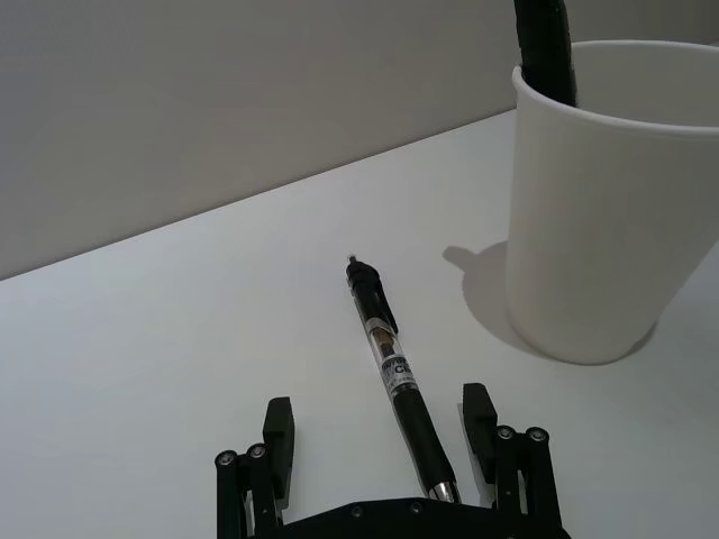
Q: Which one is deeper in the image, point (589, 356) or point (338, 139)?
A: point (338, 139)
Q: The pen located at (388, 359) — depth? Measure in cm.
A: 19.9
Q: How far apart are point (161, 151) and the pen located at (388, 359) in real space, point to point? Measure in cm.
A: 19.1
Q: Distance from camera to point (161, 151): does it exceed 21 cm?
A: yes
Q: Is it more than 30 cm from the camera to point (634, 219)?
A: no
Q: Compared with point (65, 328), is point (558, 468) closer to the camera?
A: yes
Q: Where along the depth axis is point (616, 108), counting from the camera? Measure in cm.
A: 18.7
